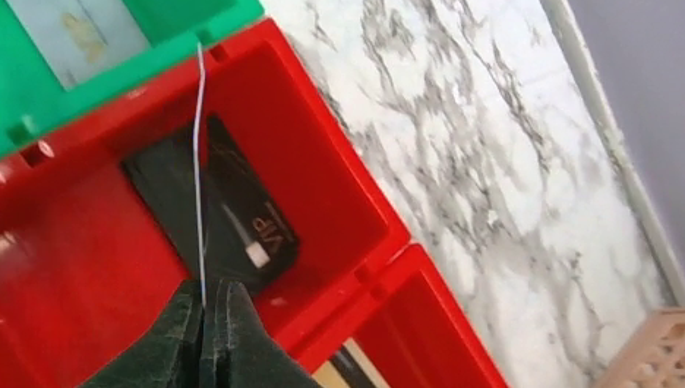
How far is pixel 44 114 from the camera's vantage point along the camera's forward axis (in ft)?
0.70

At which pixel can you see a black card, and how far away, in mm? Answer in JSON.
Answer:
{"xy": [237, 217], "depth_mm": 323}

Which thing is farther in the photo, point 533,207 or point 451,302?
point 533,207

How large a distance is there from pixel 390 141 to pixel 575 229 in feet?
0.56

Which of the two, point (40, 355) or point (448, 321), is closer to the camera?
point (40, 355)

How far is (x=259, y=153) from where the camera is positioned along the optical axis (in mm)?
321

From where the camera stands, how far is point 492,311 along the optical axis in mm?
423

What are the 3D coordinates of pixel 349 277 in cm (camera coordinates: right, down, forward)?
(0.2, 3.5, 27.1)

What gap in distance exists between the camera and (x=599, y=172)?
0.52 m

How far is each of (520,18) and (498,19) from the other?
0.99 inches

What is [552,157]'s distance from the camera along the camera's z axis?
19.42 inches

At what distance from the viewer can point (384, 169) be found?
1.315ft

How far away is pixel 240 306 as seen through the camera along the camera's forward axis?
0.12 metres

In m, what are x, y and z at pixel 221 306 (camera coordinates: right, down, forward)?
(-0.023, 0.021, 0.118)

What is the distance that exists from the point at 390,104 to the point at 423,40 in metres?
0.06

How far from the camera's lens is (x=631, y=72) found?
0.54 meters

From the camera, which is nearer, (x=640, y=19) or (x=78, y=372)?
(x=78, y=372)

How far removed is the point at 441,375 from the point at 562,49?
32.6 centimetres

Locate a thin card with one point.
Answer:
(199, 166)

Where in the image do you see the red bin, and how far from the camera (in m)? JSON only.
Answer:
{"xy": [54, 283], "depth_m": 0.272}
